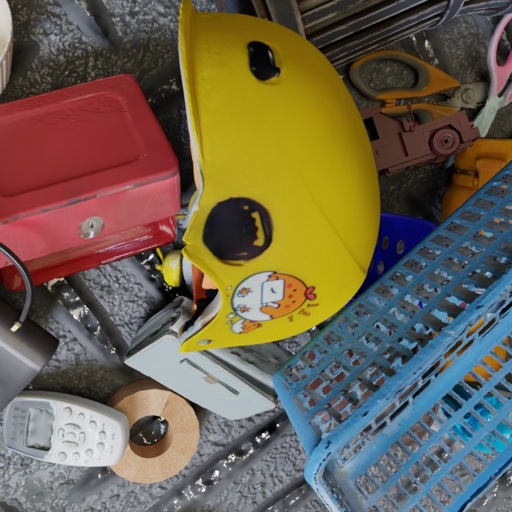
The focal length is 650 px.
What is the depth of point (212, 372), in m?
0.56
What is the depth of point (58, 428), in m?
0.57
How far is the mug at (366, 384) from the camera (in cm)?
63.3
